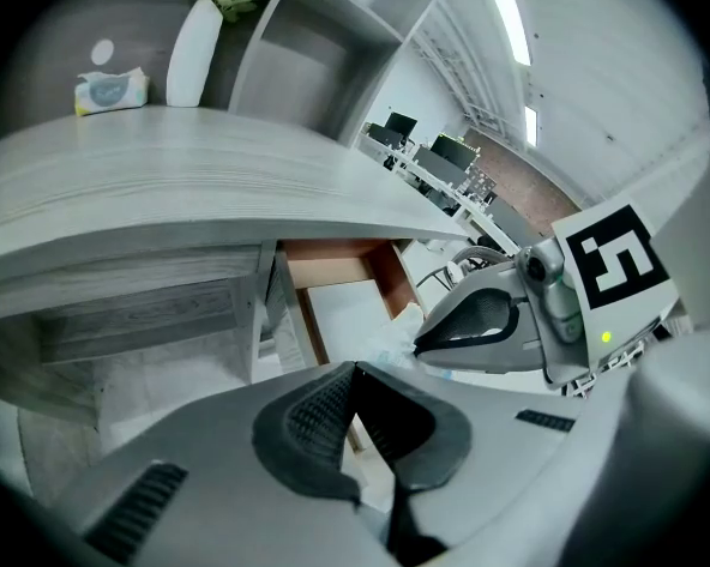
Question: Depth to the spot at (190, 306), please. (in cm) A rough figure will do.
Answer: 38cm

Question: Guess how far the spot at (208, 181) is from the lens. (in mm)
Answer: 67mm

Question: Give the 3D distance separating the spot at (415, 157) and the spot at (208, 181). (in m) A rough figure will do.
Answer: 2.76m

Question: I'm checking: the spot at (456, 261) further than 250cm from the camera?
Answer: no

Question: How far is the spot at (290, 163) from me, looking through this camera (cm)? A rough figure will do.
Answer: 12cm

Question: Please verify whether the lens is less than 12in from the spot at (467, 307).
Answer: yes

